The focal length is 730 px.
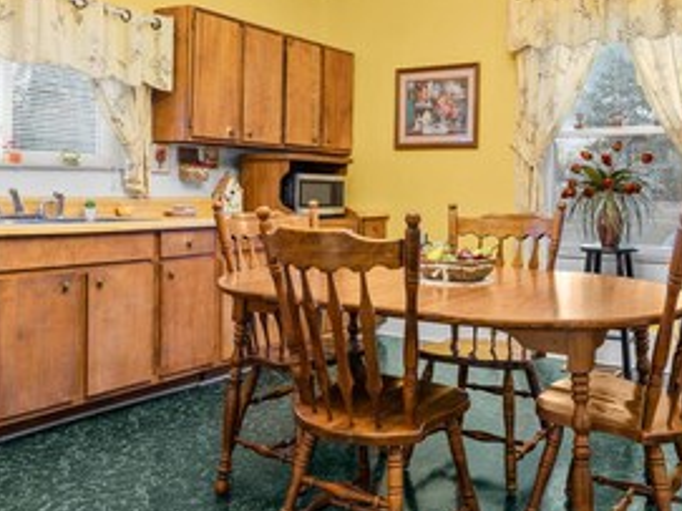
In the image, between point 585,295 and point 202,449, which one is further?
point 202,449

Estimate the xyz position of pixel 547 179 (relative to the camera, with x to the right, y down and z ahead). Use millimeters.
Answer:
(1412, -518, 4756)

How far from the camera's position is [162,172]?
4.67 meters

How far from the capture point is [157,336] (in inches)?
155

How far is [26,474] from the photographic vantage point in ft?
9.93

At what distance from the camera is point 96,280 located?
3667 millimetres

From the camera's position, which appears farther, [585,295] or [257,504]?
[257,504]

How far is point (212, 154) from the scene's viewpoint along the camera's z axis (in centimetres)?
494

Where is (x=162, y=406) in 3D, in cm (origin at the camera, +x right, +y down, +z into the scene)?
(-87, 74, 388)

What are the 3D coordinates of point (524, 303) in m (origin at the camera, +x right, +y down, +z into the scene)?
(0.55, 0.14, 2.10)

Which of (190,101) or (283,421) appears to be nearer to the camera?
(283,421)

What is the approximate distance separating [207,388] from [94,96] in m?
1.78

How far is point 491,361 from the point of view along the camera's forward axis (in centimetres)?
273

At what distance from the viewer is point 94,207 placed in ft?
13.8

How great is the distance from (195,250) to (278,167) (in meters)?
1.16

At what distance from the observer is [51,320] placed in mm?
3504

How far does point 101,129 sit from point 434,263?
255 cm

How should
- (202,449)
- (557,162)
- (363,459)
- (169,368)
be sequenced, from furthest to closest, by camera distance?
(557,162), (169,368), (202,449), (363,459)

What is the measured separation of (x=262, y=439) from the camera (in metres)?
3.30

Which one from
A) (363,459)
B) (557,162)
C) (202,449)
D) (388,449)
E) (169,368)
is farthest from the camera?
(557,162)

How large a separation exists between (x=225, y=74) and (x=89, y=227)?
1512 millimetres

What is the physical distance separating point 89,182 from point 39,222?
0.64m

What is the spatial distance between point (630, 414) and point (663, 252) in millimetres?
2616
